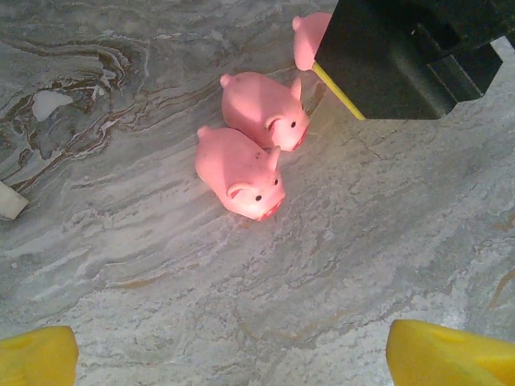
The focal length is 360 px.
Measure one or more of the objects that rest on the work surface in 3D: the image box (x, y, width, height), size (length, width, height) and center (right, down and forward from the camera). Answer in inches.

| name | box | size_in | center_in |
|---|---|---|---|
| pink pig toy | [196, 126, 89, 95] | [1.9, 1.2, 1.0] | [-0.4, -0.3, 6.8] |

